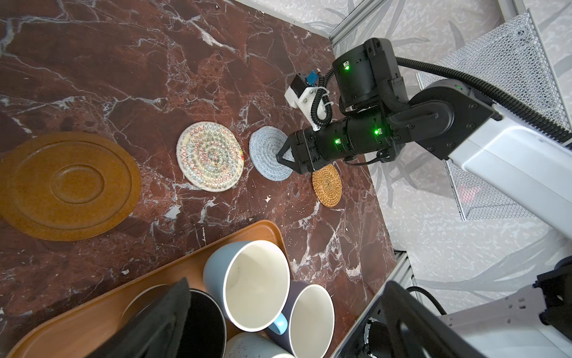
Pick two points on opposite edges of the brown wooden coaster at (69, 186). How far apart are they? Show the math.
True size ≈ 10.8 cm
Edges: (70, 132), (70, 240)
Size in the image = 240 − 132 = 108 px
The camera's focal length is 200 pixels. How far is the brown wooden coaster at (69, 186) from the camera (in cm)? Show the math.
Distance from the camera = focal length × true size / size in the image = 200 × 10.8 / 108 = 20.0 cm
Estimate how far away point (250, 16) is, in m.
0.44
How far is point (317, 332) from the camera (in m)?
0.30
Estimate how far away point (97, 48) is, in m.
0.26
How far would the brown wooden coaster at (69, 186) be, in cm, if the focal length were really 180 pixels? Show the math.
Distance from the camera = focal length × true size / size in the image = 180 × 10.8 / 108 = 18.0 cm
